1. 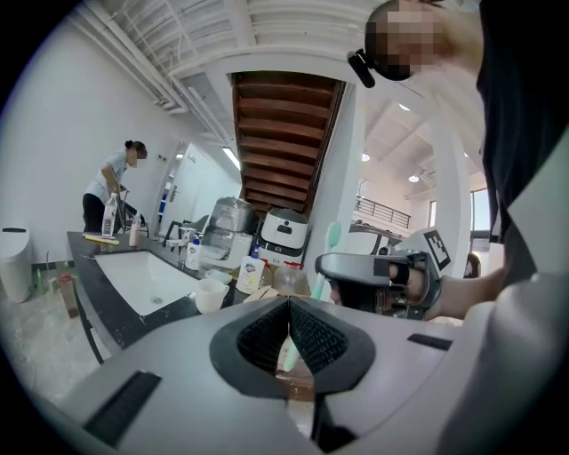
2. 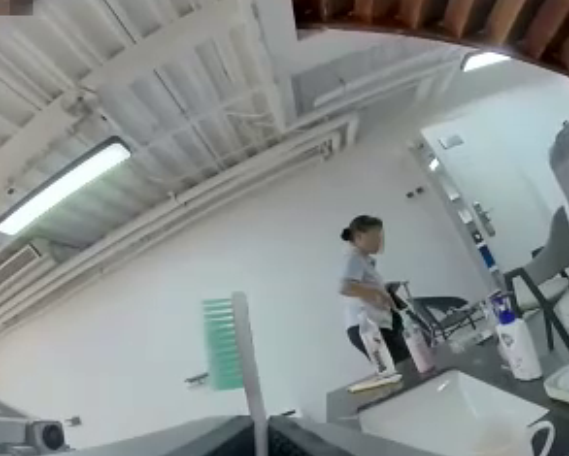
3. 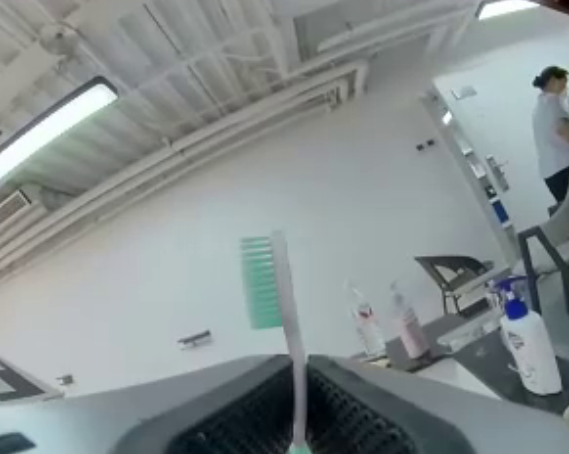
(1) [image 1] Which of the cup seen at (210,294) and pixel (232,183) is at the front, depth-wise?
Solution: the cup seen at (210,294)
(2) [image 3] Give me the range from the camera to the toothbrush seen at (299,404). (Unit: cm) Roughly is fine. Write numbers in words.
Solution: ten centimetres
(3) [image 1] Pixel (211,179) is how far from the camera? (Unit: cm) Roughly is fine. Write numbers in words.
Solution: three hundred twenty-five centimetres
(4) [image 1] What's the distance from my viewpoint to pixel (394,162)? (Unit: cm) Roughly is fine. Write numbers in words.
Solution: five hundred sixteen centimetres
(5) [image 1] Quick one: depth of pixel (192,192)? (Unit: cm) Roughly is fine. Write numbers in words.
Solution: two hundred sixty-six centimetres
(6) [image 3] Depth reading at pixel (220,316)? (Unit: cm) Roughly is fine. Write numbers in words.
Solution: two hundred fifty-six centimetres
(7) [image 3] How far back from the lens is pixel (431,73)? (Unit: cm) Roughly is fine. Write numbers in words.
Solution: two hundred fifty-seven centimetres
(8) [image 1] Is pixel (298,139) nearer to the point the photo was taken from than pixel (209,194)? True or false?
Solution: true
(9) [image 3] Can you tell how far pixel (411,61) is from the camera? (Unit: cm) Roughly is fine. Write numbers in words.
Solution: two hundred sixty-two centimetres
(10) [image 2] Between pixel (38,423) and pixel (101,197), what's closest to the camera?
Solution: pixel (38,423)
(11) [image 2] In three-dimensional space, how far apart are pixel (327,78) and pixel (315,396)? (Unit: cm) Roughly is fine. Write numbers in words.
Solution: two hundred seventy-eight centimetres
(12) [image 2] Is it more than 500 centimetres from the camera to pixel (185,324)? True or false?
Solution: false
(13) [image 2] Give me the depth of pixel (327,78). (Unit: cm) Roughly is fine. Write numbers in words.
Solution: two hundred forty-seven centimetres
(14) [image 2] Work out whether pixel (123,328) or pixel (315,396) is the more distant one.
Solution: pixel (123,328)
